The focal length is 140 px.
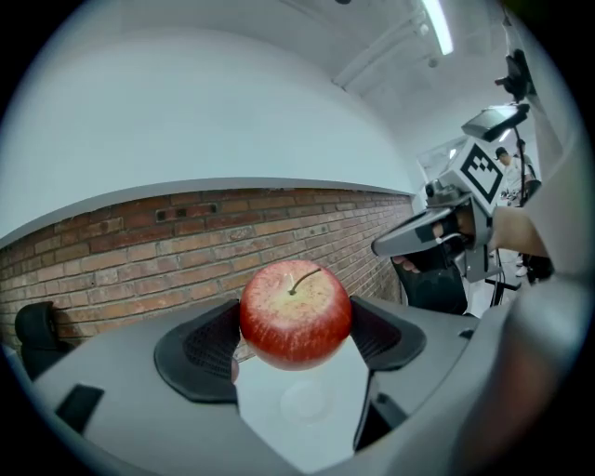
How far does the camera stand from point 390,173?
4.201 ft

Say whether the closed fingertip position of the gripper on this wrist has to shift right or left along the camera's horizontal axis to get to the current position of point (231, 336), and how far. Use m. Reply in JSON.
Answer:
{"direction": "left", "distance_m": 0.045}

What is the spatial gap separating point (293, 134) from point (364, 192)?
0.820 m

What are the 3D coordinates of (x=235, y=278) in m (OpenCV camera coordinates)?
(-0.229, 0.162, 0.489)

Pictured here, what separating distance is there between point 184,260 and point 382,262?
1352 mm

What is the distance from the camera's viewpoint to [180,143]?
311 millimetres

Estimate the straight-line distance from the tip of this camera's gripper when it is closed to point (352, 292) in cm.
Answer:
86.5

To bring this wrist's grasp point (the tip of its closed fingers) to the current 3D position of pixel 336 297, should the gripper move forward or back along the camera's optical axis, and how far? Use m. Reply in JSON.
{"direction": "back", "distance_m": 0.039}

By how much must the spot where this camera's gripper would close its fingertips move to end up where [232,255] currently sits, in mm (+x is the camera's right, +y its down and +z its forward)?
(-247, 21, 387)

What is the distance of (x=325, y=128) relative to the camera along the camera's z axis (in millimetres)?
732

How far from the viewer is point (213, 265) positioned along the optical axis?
0.453 metres

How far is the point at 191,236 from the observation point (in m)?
0.426

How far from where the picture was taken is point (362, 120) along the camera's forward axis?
1174 mm

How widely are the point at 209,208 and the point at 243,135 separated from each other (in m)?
0.300

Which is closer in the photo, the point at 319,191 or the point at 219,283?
the point at 219,283

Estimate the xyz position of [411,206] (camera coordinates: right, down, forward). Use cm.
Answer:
(211.5, -52.9, 213.7)

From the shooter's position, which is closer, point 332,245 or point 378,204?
point 332,245

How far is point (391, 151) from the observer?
5.234 ft

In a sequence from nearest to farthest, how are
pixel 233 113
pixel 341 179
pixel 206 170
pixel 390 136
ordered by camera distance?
pixel 206 170 → pixel 233 113 → pixel 341 179 → pixel 390 136

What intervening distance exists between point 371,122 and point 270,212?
6.180 feet

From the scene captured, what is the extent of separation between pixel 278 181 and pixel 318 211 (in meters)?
0.316

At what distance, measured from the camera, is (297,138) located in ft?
1.895

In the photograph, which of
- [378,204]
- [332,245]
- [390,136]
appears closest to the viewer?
[332,245]

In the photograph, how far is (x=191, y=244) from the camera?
421 millimetres

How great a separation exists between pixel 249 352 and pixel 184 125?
2.844ft

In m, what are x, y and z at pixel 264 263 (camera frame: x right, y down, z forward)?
(-0.132, 0.116, 0.561)

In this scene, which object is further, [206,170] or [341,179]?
[341,179]
